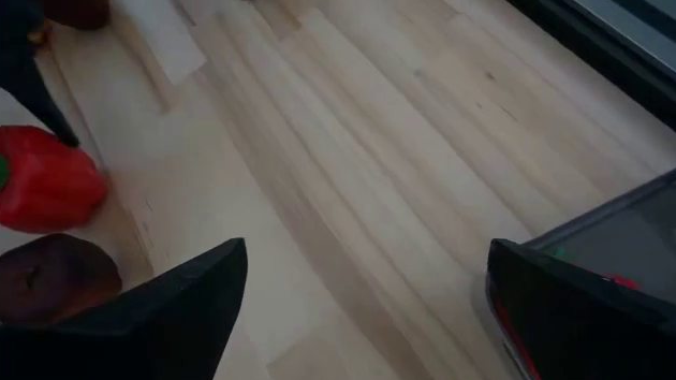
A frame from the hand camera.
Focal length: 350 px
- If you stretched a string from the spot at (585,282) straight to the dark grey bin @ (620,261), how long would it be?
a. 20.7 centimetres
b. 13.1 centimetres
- a
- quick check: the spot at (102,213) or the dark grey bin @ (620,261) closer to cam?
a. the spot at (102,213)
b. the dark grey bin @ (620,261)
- b
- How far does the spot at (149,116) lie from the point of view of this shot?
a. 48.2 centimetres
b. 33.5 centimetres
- b
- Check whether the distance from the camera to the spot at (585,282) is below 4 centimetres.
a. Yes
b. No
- b
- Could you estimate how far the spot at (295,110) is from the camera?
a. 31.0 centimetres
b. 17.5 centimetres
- a
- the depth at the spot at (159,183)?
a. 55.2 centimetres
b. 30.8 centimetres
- b
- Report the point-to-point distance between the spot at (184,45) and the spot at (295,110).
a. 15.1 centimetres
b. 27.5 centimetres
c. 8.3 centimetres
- a
